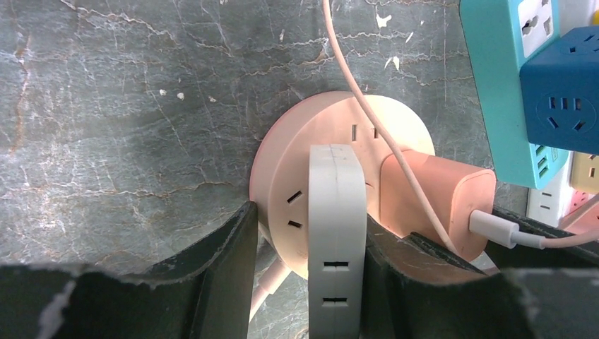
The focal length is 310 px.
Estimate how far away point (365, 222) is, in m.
0.09
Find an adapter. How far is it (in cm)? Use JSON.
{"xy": [560, 73], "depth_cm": 17.3}
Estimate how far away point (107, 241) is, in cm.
13.2
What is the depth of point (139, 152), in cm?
13.0
